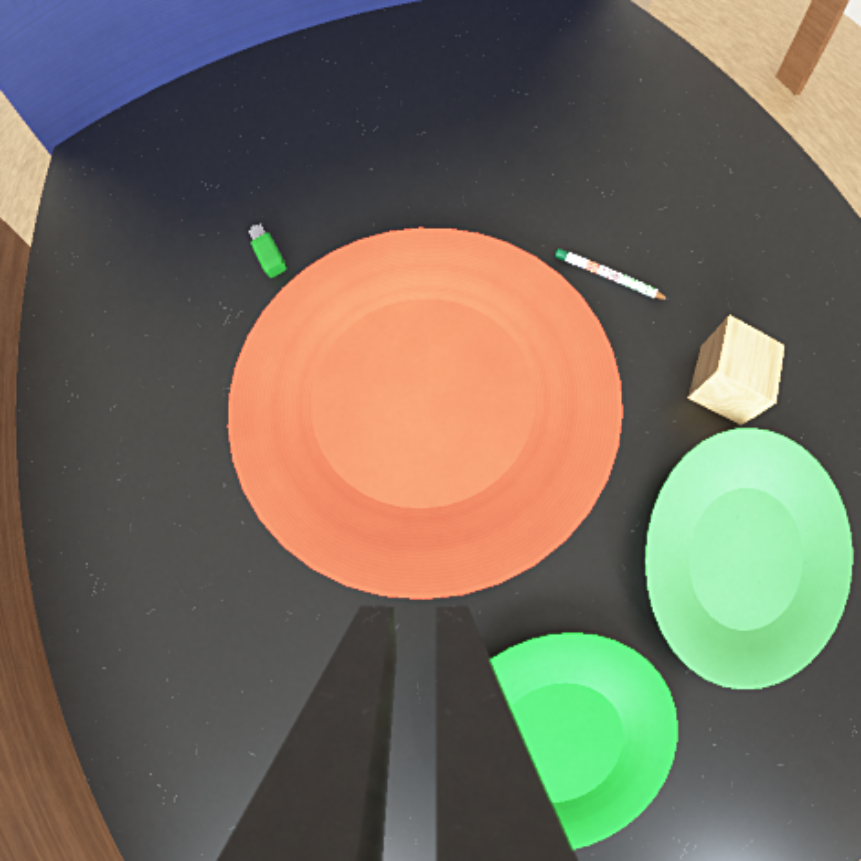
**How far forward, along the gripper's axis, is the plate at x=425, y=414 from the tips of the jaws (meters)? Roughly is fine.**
Still 0.22 m.

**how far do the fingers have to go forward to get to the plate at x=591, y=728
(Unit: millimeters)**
About 105 mm.

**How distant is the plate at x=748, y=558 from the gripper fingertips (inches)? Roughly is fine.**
Close to 11 in.

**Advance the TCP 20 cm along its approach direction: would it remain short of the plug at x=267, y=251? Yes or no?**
Yes

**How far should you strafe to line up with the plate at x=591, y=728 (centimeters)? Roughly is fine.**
Something like 9 cm to the right.

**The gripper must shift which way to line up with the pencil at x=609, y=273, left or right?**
Right!

